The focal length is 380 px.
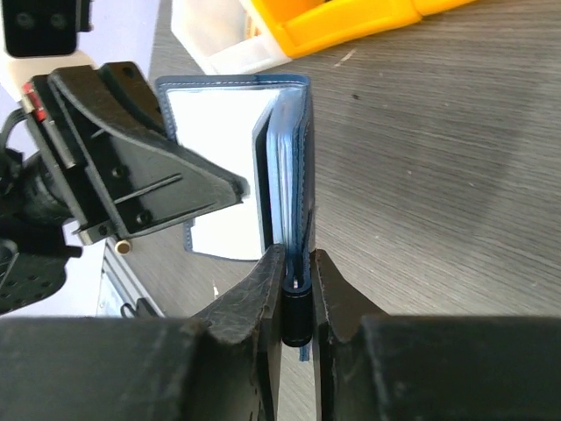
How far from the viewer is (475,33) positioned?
8.80 inches

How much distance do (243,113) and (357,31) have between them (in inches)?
5.06

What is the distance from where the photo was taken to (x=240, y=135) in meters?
0.189

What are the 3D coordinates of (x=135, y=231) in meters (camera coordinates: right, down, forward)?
(-0.084, 0.012, 0.226)

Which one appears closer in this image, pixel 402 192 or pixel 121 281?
pixel 402 192

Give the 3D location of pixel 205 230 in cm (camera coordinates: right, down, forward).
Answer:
(-4.2, 1.1, 22.0)

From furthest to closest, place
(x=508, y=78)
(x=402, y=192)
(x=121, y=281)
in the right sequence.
(x=121, y=281), (x=402, y=192), (x=508, y=78)

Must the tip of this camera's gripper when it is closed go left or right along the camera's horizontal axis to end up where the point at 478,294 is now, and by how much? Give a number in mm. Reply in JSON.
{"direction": "right", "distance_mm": 112}

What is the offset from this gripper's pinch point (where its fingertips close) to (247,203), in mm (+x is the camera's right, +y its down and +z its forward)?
(-24, -21, 50)

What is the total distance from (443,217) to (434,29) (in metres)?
0.126

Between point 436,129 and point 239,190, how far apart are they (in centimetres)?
13.9

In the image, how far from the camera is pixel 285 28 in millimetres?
291

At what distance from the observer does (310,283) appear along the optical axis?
126 millimetres

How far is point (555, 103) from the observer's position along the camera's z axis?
190 mm

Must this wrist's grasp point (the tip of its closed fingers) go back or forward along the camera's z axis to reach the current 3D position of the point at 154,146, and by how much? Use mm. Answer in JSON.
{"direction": "forward", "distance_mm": 52}

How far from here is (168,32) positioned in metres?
0.571

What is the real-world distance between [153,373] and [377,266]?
0.259 m

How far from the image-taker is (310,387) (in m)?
0.328

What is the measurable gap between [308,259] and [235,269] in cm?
29.8

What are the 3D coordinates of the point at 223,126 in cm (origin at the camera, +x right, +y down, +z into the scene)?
(-2.8, -4.1, 19.0)

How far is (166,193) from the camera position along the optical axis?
0.711 ft

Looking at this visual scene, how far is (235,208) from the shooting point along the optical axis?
20.4 cm

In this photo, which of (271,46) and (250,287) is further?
(271,46)

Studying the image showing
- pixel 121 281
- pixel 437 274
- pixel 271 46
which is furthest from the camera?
pixel 121 281

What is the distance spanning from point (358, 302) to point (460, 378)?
5.8 cm

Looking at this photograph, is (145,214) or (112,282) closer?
(145,214)

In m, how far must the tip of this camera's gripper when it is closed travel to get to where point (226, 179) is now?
0.064
